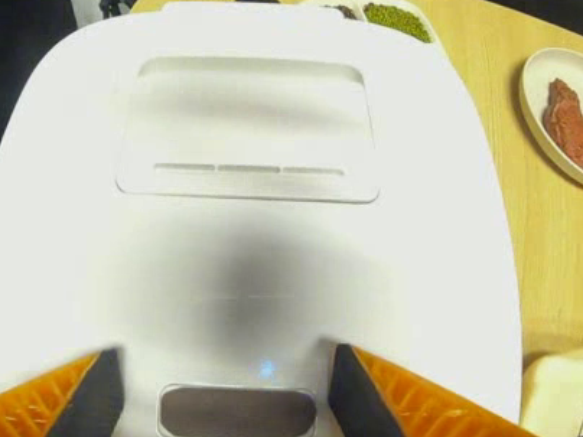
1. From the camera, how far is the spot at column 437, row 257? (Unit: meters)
0.175 m
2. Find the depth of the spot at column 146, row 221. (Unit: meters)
0.167 m
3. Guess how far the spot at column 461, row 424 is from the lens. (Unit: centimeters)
10.7 cm
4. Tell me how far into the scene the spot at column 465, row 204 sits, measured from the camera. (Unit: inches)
7.3 in
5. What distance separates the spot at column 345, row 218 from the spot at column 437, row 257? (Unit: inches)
1.6 in
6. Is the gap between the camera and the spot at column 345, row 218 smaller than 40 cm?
yes
